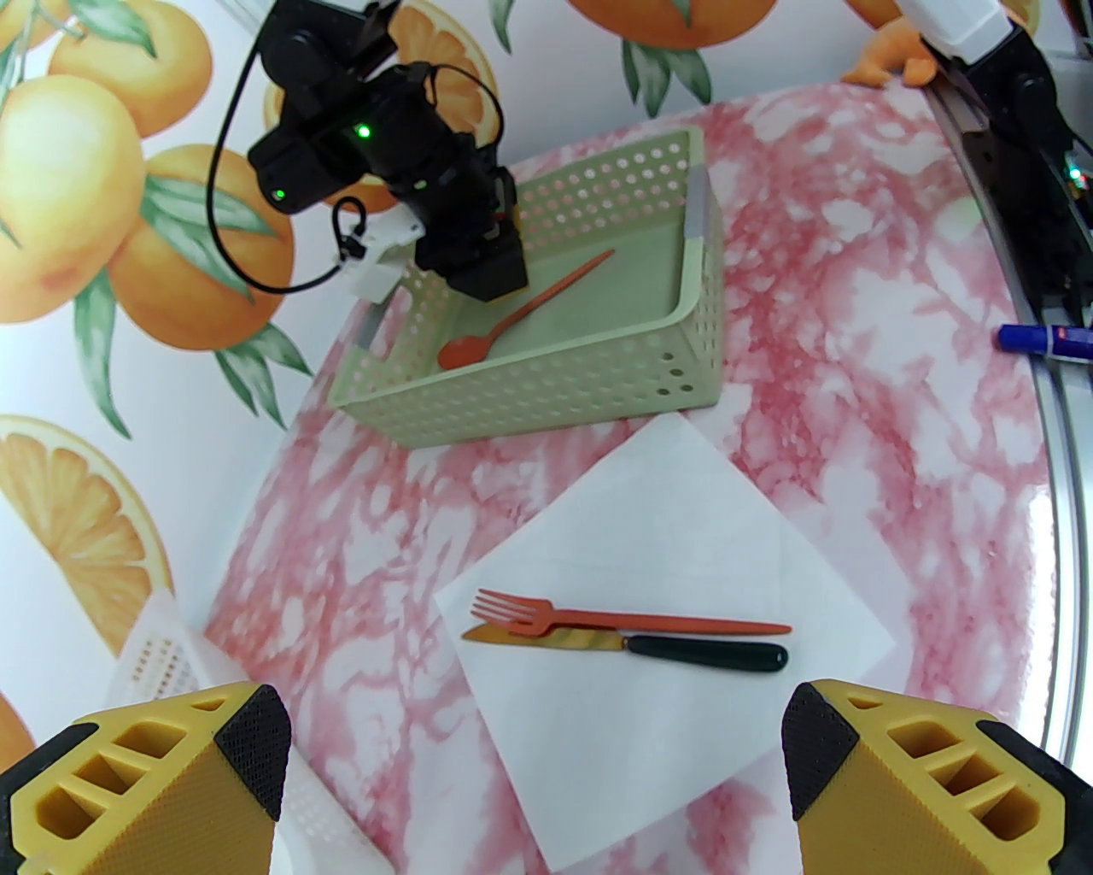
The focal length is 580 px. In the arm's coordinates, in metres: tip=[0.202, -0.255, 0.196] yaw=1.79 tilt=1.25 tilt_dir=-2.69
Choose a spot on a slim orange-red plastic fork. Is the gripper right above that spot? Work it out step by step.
Slim orange-red plastic fork: pixel (650, 619)
Where the gripper would land: (745, 763)
Gap right in the image ~ -0.035 m
Gap up in the image ~ 0.084 m
Image right, in the arm's axes = (cos(yaw), sin(yaw)) = (cos(1.79), sin(1.79)) = (-0.217, 0.976)
Image up, in the arm's axes = (-sin(yaw), cos(yaw)) = (-0.976, -0.217)
Move = gap right * image right + gap up * image up = -0.035 * (-0.217, 0.976) + 0.084 * (-0.976, -0.217) = (-0.074, -0.052) m
Target = tip + move = (0.202, -0.255) + (-0.074, -0.052) = (0.128, -0.307) m
Distance to move = sqrt((-0.074)**2 + (-0.052)**2) = 0.090 m
Lined up (within 0.02 m)? 0.090 >= 0.02, so no
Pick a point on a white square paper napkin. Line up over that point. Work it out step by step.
White square paper napkin: pixel (684, 531)
Where the gripper would land: (745, 763)
Gap right in the image ~ -0.010 m
Gap up in the image ~ 0.129 m
Image right, in the arm's axes = (cos(yaw), sin(yaw)) = (cos(1.79), sin(1.79)) = (-0.217, 0.976)
Image up, in the arm's axes = (-sin(yaw), cos(yaw)) = (-0.976, -0.217)
Move = gap right * image right + gap up * image up = -0.010 * (-0.217, 0.976) + 0.129 * (-0.976, -0.217) = (-0.124, -0.038) m
Target = tip + move = (0.202, -0.255) + (-0.124, -0.038) = (0.078, -0.293) m
Distance to move = sqrt((-0.124)**2 + (-0.038)**2) = 0.130 m
Already lined up (within 0.02 m)? 0.130 >= 0.02, so no
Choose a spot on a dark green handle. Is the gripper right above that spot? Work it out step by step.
Dark green handle: pixel (684, 652)
Where the gripper would land: (745, 763)
Gap right in the image ~ -0.019 m
Gap up in the image ~ 0.061 m
Image right, in the arm's axes = (cos(yaw), sin(yaw)) = (cos(1.79), sin(1.79)) = (-0.217, 0.976)
Image up, in the arm's axes = (-sin(yaw), cos(yaw)) = (-0.976, -0.217)
Move = gap right * image right + gap up * image up = -0.019 * (-0.217, 0.976) + 0.061 * (-0.976, -0.217) = (-0.055, -0.032) m
Target = tip + move = (0.202, -0.255) + (-0.055, -0.032) = (0.147, -0.287) m
Distance to move = sqrt((-0.055)**2 + (-0.032)**2) = 0.064 m
Lined up (within 0.02 m)? 0.064 >= 0.02, so no
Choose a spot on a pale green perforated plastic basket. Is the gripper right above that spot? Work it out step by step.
Pale green perforated plastic basket: pixel (547, 402)
Where the gripper would land: (745, 763)
Gap right in the image ~ -0.069 m
Gap up in the image ~ 0.227 m
Image right, in the arm's axes = (cos(yaw), sin(yaw)) = (cos(1.79), sin(1.79)) = (-0.217, 0.976)
Image up, in the arm's axes = (-sin(yaw), cos(yaw)) = (-0.976, -0.217)
Move = gap right * image right + gap up * image up = -0.069 * (-0.217, 0.976) + 0.227 * (-0.976, -0.217) = (-0.207, -0.117) m
Target = tip + move = (0.202, -0.255) + (-0.207, -0.117) = (-0.005, -0.372) m
Distance to move = sqrt((-0.207)**2 + (-0.117)**2) = 0.238 m
Lined up (within 0.02 m)? 0.238 >= 0.02, so no
